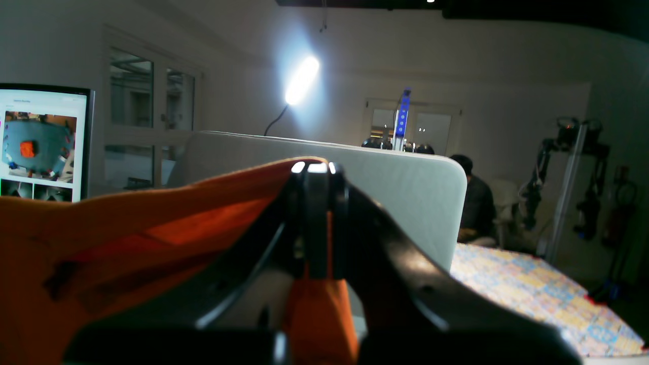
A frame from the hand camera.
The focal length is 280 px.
Q1. Check whether the distance from the camera to the seated person near (474,203) is below 1 m. (Y/N)
A1. N.

Q2. Check whether the distance from the camera to the white panel near (405,203) is below 0.5 m. (Y/N)
A2. N.

Q3. Check whether the distance from the camera to pixel (370,107) is below 2 m. (Y/N)
A3. N.

Q4. Check whether the distance from the camera to pixel (546,122) is below 1.7 m. (Y/N)
A4. N.

Q5. Check whether the distance from the camera to pixel (219,71) is below 6.1 m. (Y/N)
A5. Y.

